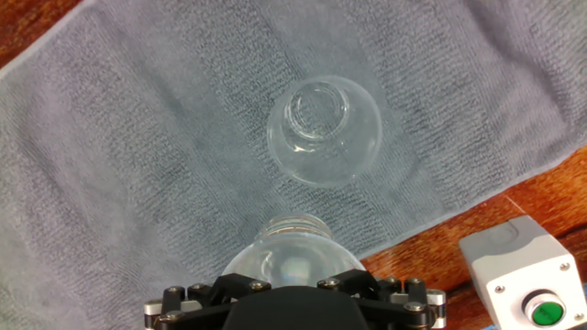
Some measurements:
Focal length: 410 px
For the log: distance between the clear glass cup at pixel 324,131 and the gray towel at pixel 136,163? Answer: They're about 17.3 cm apart.
